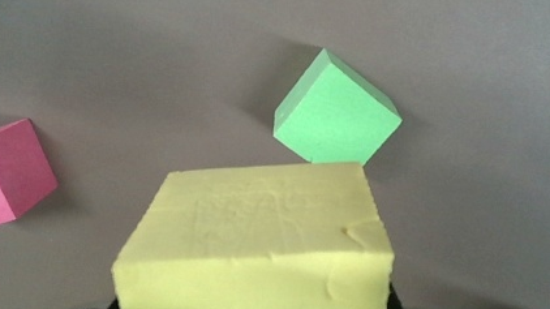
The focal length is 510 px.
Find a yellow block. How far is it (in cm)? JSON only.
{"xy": [250, 273], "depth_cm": 11.2}
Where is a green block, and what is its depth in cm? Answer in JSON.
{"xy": [335, 116], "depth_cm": 31.8}
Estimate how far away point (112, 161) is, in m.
0.395
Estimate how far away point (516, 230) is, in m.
0.397
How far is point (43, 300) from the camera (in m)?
0.428
